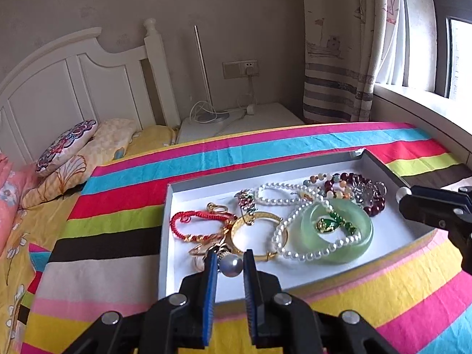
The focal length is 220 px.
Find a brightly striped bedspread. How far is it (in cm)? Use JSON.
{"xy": [114, 267], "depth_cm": 22.3}
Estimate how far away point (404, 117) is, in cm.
45.8
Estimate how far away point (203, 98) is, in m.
1.022
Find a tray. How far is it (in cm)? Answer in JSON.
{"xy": [394, 233], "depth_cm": 19.9}
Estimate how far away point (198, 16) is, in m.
0.753
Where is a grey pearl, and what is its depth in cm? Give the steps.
Pixel: (230, 264)
Edges: (230, 253), (230, 277)
Size in pixels = 277 - 253 = 24 px
Actual size ≈ 1.3 cm
Depth = focal length × actual size / size in pixels = 220 × 1.3 / 24 = 11.9 cm
